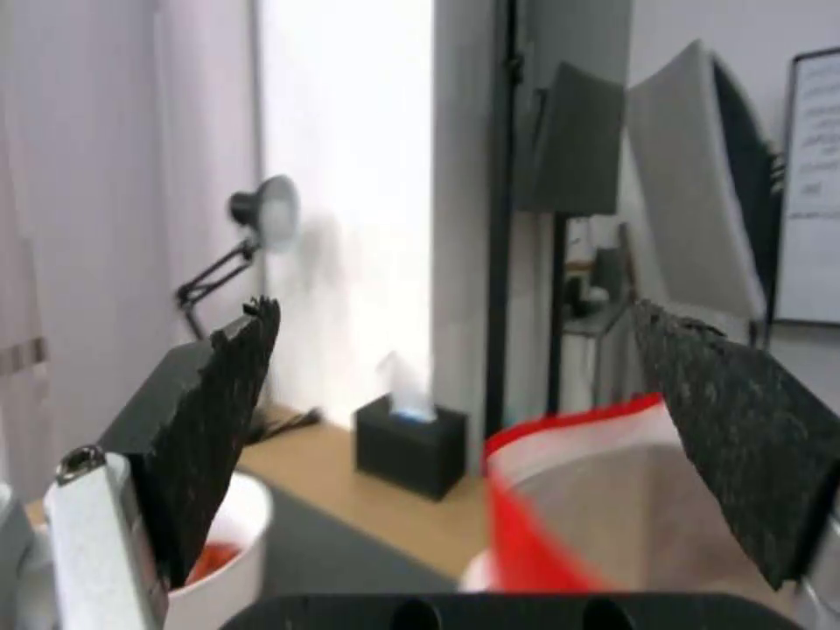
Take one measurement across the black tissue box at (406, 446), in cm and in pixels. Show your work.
Physical span ≈ 22.3 cm
Edges: (355, 436), (465, 459)
Apparent span = √((465 − 355)² + (459 − 436)²) = 112 px
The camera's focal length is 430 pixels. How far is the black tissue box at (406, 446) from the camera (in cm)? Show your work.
Distance = focal length × physical span ÷ apparent span = 430 × 22.3 ÷ 112 = 85.6 cm
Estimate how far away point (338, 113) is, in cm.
98.1
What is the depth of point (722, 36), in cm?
230.1
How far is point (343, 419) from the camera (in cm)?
106.7
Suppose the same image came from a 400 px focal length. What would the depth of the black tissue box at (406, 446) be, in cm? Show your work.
Distance = focal length × physical span ÷ apparent span = 400 × 22.3 ÷ 112 = 79.6 cm
